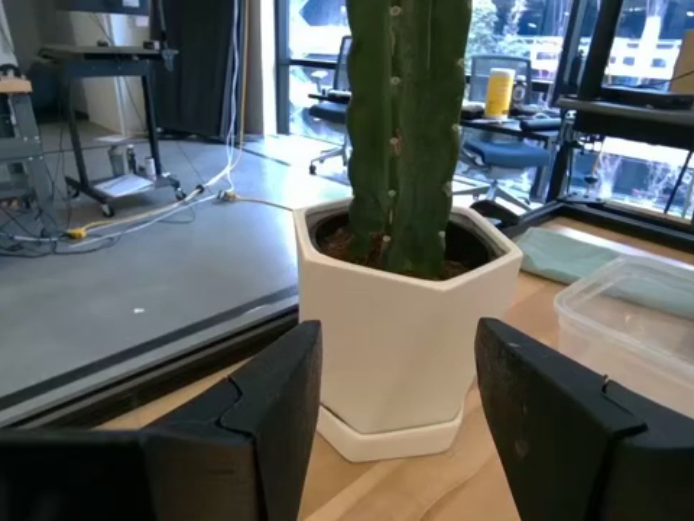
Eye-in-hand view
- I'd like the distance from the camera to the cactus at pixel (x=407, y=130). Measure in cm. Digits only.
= 24.4
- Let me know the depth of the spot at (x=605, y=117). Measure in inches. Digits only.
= 39.9
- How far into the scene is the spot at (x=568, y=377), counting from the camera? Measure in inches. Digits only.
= 2.9
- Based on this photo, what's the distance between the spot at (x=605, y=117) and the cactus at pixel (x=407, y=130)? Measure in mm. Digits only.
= 966
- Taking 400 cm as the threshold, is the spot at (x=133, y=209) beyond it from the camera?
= no
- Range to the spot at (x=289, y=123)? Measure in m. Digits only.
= 4.161
